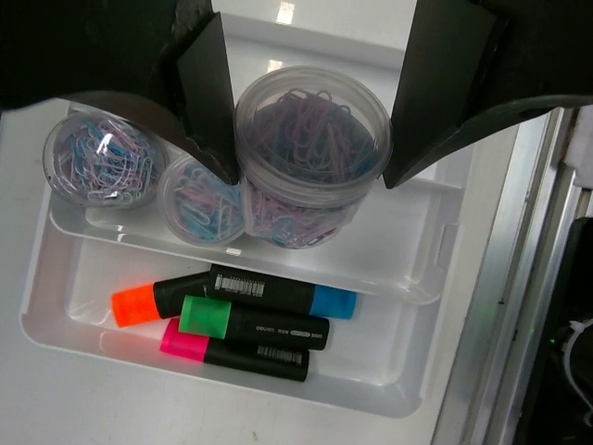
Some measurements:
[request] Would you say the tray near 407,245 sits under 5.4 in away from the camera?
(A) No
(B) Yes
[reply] (A)
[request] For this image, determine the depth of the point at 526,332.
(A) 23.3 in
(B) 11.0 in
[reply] (B)
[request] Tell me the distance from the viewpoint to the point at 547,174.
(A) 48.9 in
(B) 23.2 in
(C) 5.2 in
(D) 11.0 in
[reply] (D)
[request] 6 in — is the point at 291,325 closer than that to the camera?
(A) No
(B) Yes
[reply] (A)
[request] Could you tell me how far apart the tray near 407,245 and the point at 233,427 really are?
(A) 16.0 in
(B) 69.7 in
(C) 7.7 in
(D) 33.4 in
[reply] (C)
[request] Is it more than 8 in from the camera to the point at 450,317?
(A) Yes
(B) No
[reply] (A)
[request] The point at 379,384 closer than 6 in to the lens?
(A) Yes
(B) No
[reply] (B)
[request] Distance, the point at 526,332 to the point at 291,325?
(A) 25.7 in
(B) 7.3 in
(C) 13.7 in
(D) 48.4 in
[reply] (B)
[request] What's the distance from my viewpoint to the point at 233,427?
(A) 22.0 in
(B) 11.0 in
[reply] (B)
